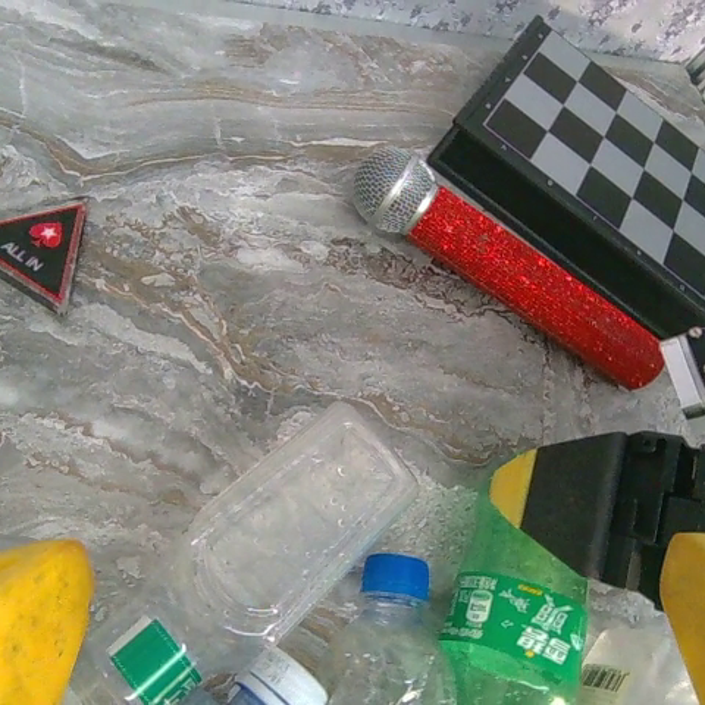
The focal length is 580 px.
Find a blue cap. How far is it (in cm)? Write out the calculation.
Position in the image: (392, 573)
Endpoints: (363, 570), (427, 579)
Span in the image = sqrt((427 - 363)^2 + (579 - 570)^2) = 65 px
Actual span ≈ 2.9 cm
Depth = focal length * actual span / span in the image = 580 * 2.9 / 65 = 25.9 cm
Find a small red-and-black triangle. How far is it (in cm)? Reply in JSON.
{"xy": [30, 250], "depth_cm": 27.9}
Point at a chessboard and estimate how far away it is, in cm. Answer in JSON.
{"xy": [638, 212], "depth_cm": 41.5}
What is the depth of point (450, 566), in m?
0.30
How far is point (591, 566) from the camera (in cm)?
22.1
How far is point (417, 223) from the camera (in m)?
0.34
